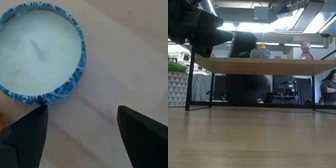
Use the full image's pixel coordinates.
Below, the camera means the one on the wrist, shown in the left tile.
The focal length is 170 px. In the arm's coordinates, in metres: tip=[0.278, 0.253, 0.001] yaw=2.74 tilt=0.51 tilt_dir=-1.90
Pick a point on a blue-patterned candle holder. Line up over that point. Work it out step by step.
Blue-patterned candle holder: at (33, 51)
Where the gripper would land: (84, 112)
Error right in the image ≈ -0.032 m
Error up in the image ≈ 0.037 m
Image right, in the arm's axes = (cos(yaw), sin(yaw)) = (cos(2.74), sin(2.74)) = (-0.920, 0.391)
Image up, in the arm's axes = (-sin(yaw), cos(yaw)) = (-0.391, -0.920)
Move = error right × image right + error up × image up = -0.032 × (-0.920, 0.391) + 0.037 × (-0.391, -0.920) = (0.015, -0.047) m
Goal = tip + move = (0.278, 0.253) + (0.015, -0.047) = (0.293, 0.206) m
Distance to move = √(0.015² + (-0.047)²) = 0.049 m
Lined up before the move (within 0.02 m)? 0.049 ≥ 0.02, so no
